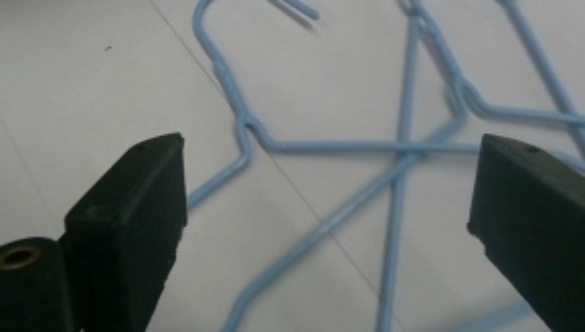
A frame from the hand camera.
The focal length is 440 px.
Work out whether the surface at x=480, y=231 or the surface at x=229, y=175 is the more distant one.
surface at x=229, y=175
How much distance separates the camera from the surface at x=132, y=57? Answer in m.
0.216
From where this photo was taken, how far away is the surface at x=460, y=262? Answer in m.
0.186
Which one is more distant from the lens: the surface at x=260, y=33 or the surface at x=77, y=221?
surface at x=260, y=33
